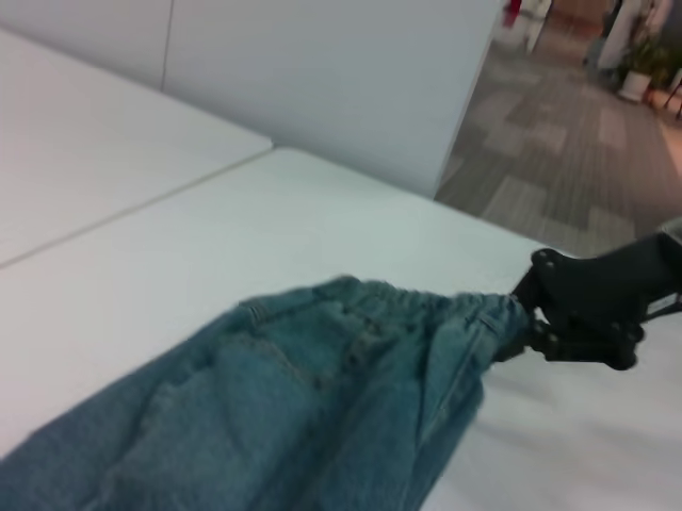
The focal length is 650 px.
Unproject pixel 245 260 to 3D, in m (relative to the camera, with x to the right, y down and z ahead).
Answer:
(-0.072, 0.000, 0.531)

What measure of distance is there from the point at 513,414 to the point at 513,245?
0.299 m

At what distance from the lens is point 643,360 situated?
0.545 meters

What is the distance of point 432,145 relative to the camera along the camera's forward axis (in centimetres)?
76.6

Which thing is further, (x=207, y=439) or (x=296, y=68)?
(x=296, y=68)

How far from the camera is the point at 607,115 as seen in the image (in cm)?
511.3

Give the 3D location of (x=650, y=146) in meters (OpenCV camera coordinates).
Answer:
(2.172, -0.780, 4.502)

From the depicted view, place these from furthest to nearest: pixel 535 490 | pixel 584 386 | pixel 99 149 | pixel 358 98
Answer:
1. pixel 358 98
2. pixel 99 149
3. pixel 584 386
4. pixel 535 490

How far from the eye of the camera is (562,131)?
4.232 meters

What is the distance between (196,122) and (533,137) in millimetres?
3438

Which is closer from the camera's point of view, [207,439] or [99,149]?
[207,439]

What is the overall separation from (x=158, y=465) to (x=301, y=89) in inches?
23.76

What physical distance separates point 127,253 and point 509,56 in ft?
20.813

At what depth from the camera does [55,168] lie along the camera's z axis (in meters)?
0.594

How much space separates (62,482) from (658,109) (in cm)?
654.9

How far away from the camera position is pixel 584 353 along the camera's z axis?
1.255ft

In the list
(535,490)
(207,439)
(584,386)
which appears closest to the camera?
(207,439)

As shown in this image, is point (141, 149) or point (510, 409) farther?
point (141, 149)

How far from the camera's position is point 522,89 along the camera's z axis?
5.134 metres

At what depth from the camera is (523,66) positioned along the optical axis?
5.983m

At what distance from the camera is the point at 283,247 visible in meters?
0.567

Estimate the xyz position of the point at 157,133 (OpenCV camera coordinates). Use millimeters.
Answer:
(-200, -143, 737)

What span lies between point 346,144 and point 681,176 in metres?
3.794
